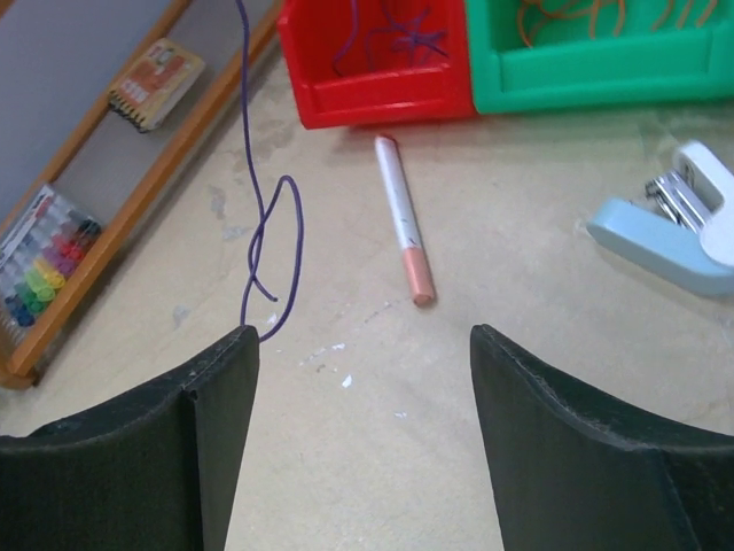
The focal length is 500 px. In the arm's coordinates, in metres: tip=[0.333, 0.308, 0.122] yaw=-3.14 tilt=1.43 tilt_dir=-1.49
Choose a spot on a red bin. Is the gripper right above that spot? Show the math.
Red bin: at (390, 79)
Going straight down, the gripper lands at: (470, 418)
Error right in the image ≈ -0.013 m
Error up in the image ≈ 0.186 m
Image right, in the arm's axes = (cos(yaw), sin(yaw)) = (cos(-3.14), sin(-3.14)) = (-1.000, -0.002)
Image up, in the arm's axes = (-sin(yaw), cos(yaw)) = (0.002, -1.000)
Move = error right · image right + error up · image up = -0.013 · (-1.000, -0.002) + 0.186 · (0.002, -1.000) = (0.013, -0.186) m
New position = tip + move = (0.333, 0.308) + (0.013, -0.186) = (0.346, 0.122) m
Distance to move = √(0.013² + (-0.186)²) = 0.186 m
Lined up (within 0.02 m)? 0.186 ≥ 0.02, so no
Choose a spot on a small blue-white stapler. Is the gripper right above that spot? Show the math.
Small blue-white stapler: at (708, 246)
Going straight down, the gripper lands at: (470, 418)
Error right in the image ≈ 0.109 m
Error up in the image ≈ 0.048 m
Image right, in the arm's axes = (cos(yaw), sin(yaw)) = (cos(-3.14), sin(-3.14)) = (-1.000, -0.002)
Image up, in the arm's axes = (-sin(yaw), cos(yaw)) = (0.002, -1.000)
Move = error right · image right + error up · image up = 0.109 · (-1.000, -0.002) + 0.048 · (0.002, -1.000) = (-0.109, -0.048) m
New position = tip + move = (0.333, 0.308) + (-0.109, -0.048) = (0.224, 0.260) m
Distance to move = √((-0.109)² + (-0.048)²) = 0.119 m
Lined up (within 0.02 m)? 0.119 ≥ 0.02, so no
